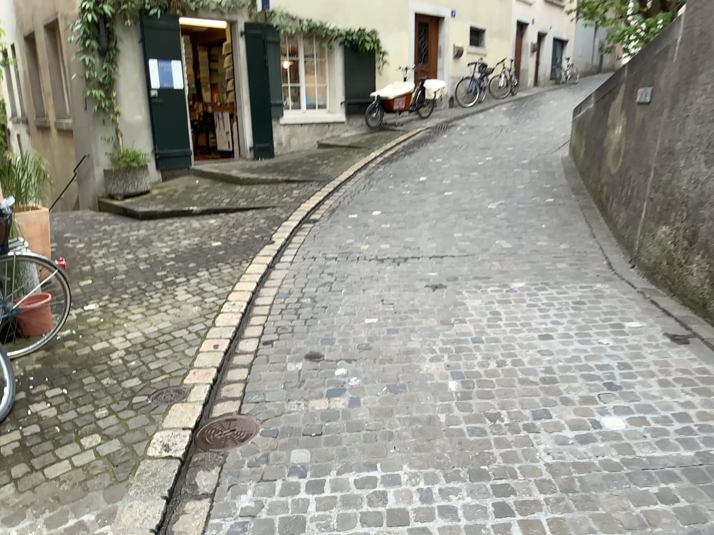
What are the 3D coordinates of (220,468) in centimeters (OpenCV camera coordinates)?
(-56, 86, 256)

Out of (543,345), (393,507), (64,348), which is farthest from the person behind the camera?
(64,348)

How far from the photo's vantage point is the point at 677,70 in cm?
405

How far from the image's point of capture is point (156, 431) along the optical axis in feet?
9.07

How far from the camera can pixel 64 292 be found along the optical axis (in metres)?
4.71

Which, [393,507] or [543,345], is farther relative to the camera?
[543,345]

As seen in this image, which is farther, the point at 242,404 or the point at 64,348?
the point at 64,348

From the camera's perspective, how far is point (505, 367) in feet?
10.7

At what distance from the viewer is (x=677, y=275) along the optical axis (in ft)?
12.8

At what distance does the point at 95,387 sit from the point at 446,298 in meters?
2.39

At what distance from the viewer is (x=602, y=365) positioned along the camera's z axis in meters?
3.23

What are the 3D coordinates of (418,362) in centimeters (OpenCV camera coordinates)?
(39, 54, 339)

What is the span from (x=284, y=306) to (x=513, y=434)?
2.11 meters

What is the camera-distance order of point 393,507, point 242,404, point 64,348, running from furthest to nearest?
point 64,348
point 242,404
point 393,507

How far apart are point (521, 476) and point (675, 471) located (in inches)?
24.0

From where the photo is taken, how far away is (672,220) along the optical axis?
401 centimetres

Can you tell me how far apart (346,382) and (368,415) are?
0.37m

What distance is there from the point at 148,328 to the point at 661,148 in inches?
149

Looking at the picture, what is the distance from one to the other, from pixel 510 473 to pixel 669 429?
82 cm

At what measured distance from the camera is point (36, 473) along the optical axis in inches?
98.4

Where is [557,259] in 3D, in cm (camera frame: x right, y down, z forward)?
(174, -7, 498)

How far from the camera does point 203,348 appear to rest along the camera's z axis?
3.61m
